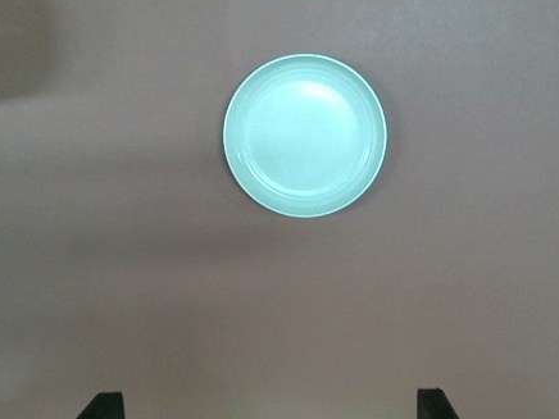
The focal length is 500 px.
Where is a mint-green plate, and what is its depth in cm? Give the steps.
Pixel: (305, 130)
Edge pixels: (304, 54), (304, 217)
Size in pixels = 217 - 54 = 163 px
Physical size ≈ 20.0 cm
Depth = focal length × physical size / size in pixels = 500 × 20.0 / 163 = 61.3 cm
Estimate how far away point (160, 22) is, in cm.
59.0
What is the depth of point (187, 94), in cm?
61.4
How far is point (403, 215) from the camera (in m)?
0.654
